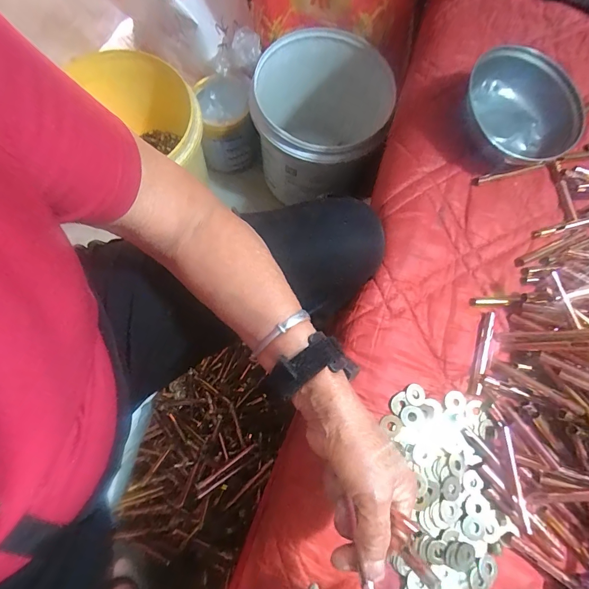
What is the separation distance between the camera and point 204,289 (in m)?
0.314

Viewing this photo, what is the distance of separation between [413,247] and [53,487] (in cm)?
40.9

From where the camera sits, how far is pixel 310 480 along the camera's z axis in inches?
13.50

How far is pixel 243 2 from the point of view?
988 mm

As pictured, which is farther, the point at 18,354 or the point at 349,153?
the point at 349,153

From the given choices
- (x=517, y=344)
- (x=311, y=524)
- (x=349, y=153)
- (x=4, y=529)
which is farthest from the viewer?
(x=349, y=153)

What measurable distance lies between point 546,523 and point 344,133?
0.813 m

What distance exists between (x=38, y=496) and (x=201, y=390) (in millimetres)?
349

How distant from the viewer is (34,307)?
0.780ft

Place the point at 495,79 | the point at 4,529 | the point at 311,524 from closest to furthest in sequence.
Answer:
1. the point at 4,529
2. the point at 311,524
3. the point at 495,79

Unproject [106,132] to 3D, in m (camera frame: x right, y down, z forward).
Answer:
(-0.119, -0.103, 0.232)

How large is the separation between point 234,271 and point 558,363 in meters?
0.323

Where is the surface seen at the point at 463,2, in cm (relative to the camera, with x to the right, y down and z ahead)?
(22.2, -38.3, 48.0)

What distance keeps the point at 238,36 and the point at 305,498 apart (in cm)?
84.6

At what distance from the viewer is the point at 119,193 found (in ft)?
0.803

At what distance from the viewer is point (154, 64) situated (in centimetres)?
69.1

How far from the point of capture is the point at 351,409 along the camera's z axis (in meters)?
0.271

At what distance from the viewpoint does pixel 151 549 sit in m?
0.647

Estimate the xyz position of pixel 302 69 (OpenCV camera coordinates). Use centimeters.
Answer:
(1.6, -47.7, 77.5)

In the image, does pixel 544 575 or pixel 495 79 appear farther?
pixel 495 79

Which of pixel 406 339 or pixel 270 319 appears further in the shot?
pixel 406 339

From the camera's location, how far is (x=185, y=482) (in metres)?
0.598

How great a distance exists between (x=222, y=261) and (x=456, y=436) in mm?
282
